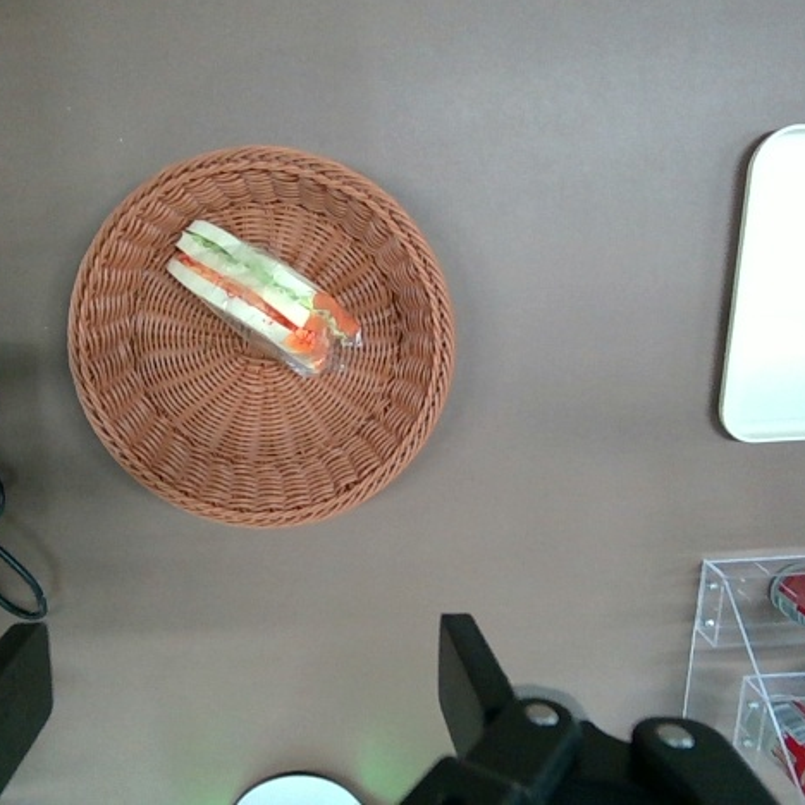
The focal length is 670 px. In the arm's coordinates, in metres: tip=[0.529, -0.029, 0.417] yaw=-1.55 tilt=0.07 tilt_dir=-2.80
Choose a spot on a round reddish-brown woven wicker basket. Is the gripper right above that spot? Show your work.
Round reddish-brown woven wicker basket: pixel (262, 336)
Where the gripper would land: (307, 371)
Offset right in the picture ~ -0.030 m
Offset up in the picture ~ 0.026 m
Picture right, in the arm's axes = (cos(yaw), sin(yaw)) = (cos(-1.55), sin(-1.55)) = (0.021, -1.000)
Picture up, in the arm's axes = (-sin(yaw), cos(yaw)) = (1.000, 0.021)
Move = offset right * picture right + offset up * picture up = -0.030 * (0.021, -1.000) + 0.026 * (1.000, 0.021) = (0.025, 0.031) m
Goal = tip + move = (0.529, -0.029) + (0.025, 0.031) = (0.554, 0.002) m
Length of the move = sqrt(0.025**2 + 0.031**2) = 0.040 m
Lined up (within 0.02 m)? 0.040 >= 0.02, so no
